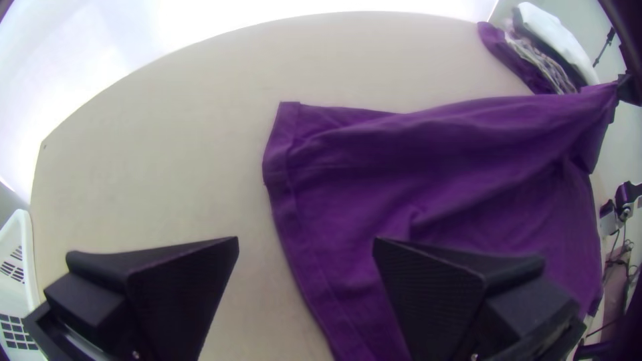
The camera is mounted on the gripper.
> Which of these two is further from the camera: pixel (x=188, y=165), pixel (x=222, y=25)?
Pixel (x=222, y=25) is deeper.
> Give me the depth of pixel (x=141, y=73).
22.0 cm or so.
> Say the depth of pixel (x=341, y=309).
Estimated at 12.5 cm.
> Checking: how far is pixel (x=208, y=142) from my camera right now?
Roughly 17.6 cm from the viewpoint.
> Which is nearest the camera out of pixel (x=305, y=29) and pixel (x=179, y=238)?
Closer: pixel (x=179, y=238)
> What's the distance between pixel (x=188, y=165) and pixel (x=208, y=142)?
They're about 2.6 cm apart.
